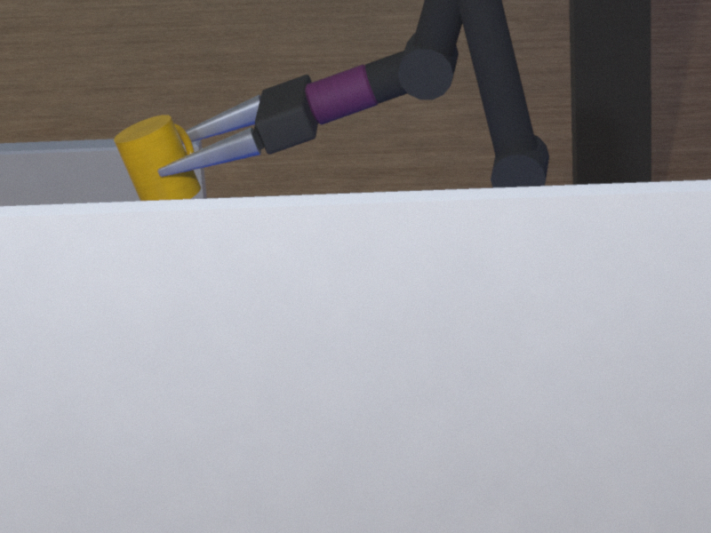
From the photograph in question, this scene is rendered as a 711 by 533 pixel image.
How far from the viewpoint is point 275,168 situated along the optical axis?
5225mm

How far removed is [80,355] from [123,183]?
2095 millimetres

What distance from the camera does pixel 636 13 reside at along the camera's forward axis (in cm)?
450.5

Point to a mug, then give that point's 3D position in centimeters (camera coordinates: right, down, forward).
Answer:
(154,154), at (-23.4, -13.1, 274.1)

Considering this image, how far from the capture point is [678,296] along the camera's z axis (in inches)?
71.04

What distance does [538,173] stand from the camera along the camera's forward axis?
2.70m

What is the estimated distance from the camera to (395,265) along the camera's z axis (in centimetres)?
180.2

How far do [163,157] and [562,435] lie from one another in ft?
3.28

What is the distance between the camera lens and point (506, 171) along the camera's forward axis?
270.7 centimetres

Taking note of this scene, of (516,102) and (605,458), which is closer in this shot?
(605,458)

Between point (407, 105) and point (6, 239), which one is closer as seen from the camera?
point (6, 239)

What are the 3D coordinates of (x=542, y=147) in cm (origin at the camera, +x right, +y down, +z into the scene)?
(21.8, -13.9, 274.6)

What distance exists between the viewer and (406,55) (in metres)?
2.70

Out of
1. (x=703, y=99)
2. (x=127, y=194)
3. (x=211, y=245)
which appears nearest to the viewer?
(x=211, y=245)

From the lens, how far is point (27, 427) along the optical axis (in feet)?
6.16

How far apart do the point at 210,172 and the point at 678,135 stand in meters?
1.05

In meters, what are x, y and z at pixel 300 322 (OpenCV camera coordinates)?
(-0.042, 0.043, 1.827)

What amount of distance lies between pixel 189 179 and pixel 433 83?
12.19 inches
